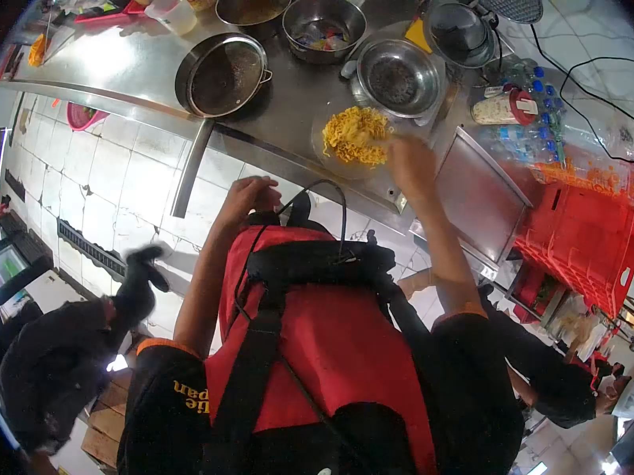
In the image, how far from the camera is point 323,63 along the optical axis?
1.562 feet

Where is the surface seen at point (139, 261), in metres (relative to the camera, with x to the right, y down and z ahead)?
(-1.241, 0.156, 1.370)

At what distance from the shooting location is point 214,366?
21.3cm

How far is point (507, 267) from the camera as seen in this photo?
5.798 ft

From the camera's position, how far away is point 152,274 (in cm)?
140.6

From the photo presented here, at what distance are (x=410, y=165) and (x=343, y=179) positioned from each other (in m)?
0.208

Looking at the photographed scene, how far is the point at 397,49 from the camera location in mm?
413

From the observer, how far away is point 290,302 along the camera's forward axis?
0.983 feet

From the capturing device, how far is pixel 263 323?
0.265m

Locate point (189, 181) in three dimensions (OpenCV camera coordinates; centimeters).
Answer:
(-24.8, -10.9, 41.9)

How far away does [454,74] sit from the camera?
469 millimetres

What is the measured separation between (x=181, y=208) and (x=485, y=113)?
73.9 cm

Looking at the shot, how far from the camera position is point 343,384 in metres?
0.163

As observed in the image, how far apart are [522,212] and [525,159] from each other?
0.224 meters

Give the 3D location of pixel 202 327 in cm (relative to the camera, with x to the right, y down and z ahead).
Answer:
(-18.3, 14.1, 33.8)
